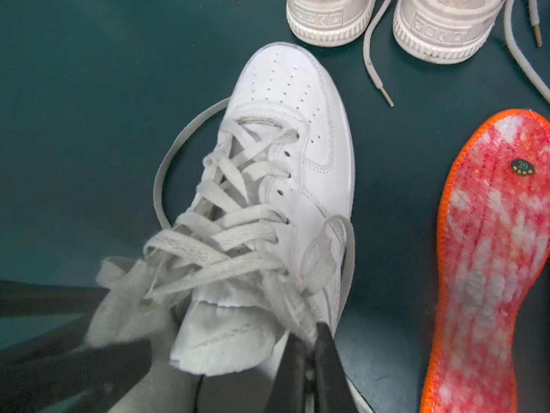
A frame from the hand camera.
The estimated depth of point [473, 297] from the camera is sixteen centimetres.
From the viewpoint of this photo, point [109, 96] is twenty-eight centimetres away.
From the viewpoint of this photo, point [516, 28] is nineteen centimetres away.
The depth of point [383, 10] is twenty-two centimetres.
